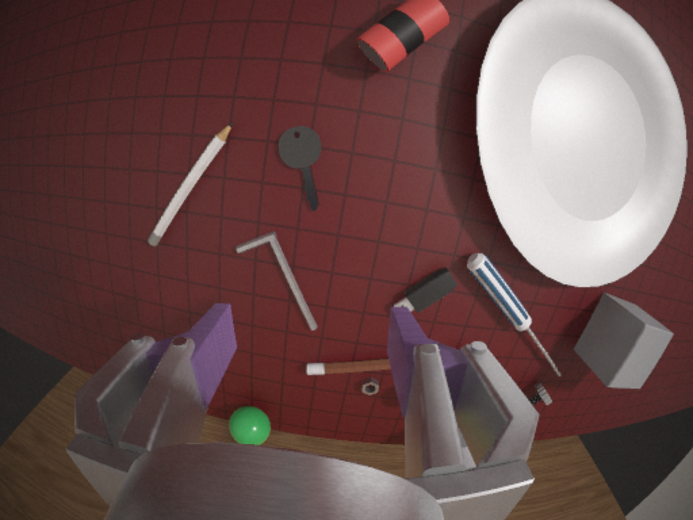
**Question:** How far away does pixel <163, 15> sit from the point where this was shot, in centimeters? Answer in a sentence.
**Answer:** The depth is 14.9 centimeters.

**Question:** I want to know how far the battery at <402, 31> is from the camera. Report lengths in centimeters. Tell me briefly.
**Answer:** Somewhere near 13.7 centimeters.

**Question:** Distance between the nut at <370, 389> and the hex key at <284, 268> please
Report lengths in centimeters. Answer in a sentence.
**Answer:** They're about 12.1 centimeters apart.

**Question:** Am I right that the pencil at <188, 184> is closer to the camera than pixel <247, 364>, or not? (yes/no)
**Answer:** yes

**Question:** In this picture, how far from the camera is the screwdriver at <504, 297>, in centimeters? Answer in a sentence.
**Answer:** Its depth is about 20.1 centimeters.

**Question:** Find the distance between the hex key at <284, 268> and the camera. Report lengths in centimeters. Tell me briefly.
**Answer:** Somewhere near 20.7 centimeters.

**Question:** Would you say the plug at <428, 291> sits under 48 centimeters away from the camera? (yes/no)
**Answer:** yes

